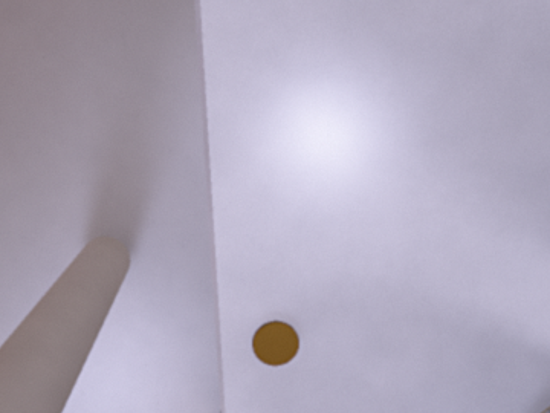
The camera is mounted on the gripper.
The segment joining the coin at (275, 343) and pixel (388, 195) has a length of 73 millimeters.
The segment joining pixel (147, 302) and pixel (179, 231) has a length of 147 millimeters.
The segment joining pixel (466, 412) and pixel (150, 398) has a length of 960 millimeters.
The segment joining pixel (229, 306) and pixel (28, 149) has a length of 888 millimeters.
